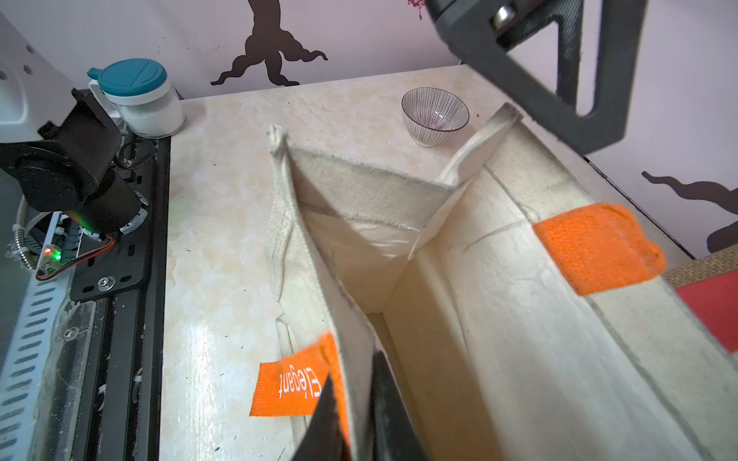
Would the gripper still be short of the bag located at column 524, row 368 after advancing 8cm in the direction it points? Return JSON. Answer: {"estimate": false}
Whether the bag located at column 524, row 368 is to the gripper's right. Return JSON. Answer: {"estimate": true}
